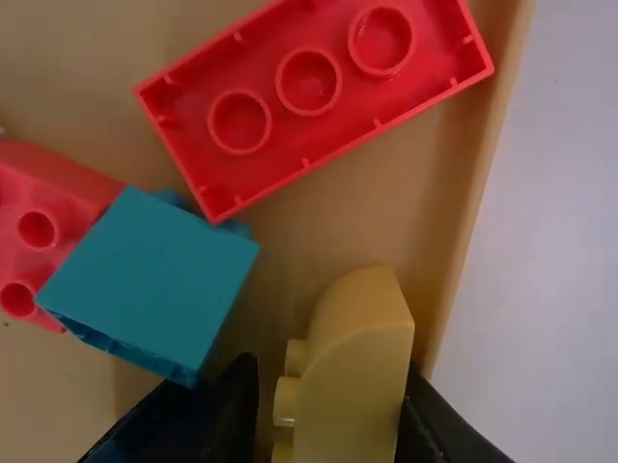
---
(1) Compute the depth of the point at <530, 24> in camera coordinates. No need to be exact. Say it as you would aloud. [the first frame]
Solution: eight centimetres
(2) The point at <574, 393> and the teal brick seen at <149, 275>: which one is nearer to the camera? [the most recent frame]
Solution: the teal brick seen at <149, 275>
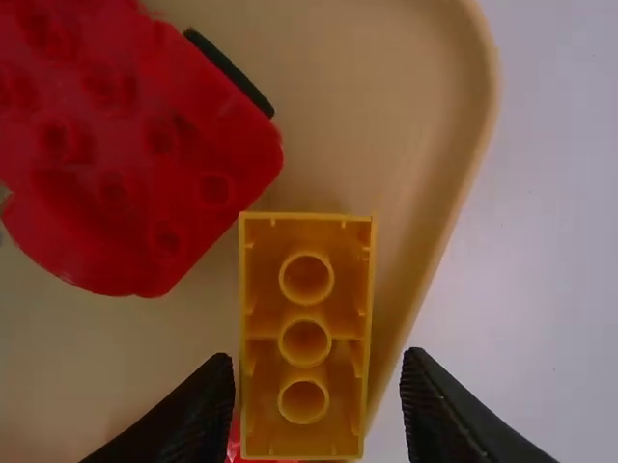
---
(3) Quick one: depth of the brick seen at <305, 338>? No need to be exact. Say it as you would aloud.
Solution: ten centimetres
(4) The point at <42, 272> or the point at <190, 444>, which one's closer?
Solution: the point at <190, 444>
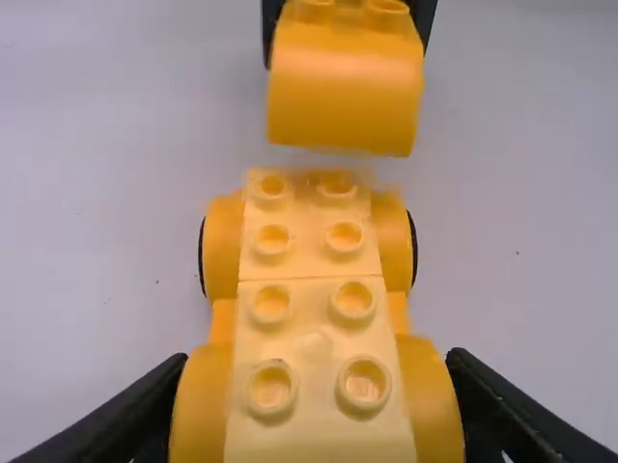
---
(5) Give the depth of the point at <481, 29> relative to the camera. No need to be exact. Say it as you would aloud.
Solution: twenty-five centimetres
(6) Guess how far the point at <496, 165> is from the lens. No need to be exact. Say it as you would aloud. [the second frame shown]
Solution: eleven centimetres
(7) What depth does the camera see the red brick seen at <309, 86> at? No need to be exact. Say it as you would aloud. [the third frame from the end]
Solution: eight centimetres
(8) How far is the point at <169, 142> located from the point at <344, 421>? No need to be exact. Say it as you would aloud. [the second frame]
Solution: eight centimetres
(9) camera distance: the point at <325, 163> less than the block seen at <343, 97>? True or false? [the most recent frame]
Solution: false
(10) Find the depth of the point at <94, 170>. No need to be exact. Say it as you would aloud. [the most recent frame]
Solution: sixteen centimetres
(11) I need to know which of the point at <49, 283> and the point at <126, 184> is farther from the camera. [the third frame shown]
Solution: the point at <126, 184>
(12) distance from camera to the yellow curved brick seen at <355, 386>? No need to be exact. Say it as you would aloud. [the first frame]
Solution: seven centimetres
